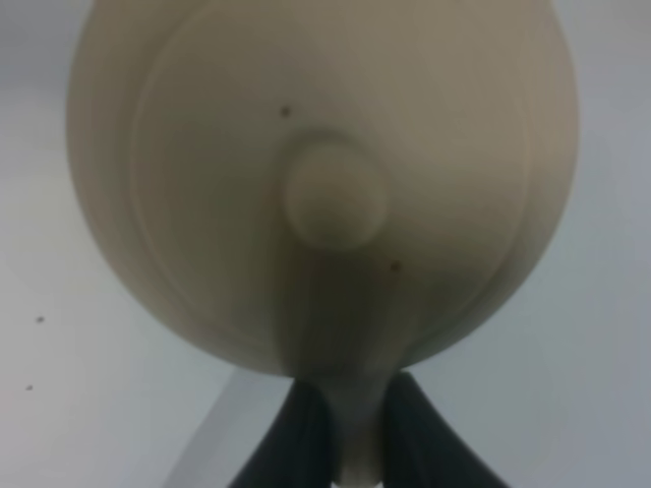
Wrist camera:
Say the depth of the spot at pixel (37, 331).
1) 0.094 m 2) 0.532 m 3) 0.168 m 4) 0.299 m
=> 4)
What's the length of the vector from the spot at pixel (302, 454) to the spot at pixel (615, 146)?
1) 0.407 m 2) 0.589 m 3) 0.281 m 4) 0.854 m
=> 3)
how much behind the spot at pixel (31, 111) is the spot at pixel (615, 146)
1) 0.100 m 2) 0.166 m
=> 1)
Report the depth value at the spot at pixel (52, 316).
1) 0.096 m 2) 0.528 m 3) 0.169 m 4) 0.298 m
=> 4)
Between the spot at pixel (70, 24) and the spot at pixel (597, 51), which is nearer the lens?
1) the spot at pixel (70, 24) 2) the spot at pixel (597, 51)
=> 1)
